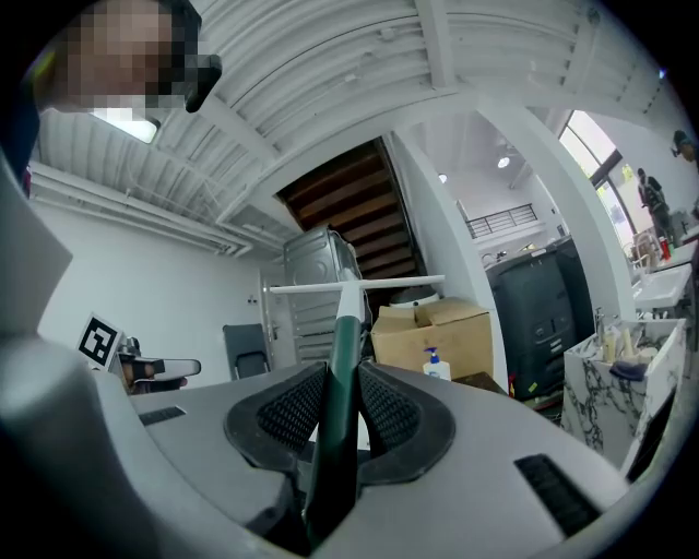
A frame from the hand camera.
Q: Check if the spot at (367,258) is closer to camera than the spot at (411,195). True or false?
A: False
Q: Along the viewing direction, how far away is the spot at (344,216)? (in feet)
A: About 6.3 ft
Q: I need the actual distance from the spot at (225,310) to the spot at (395,242), not the on-screen one. (in feet)
A: About 8.1 ft
Q: how far away is the spot at (395,345) from the camera in this shot
(in feet)
A: About 2.2 ft
Q: Camera-to-spot at (395,242) range? (in feet)
A: About 6.9 ft
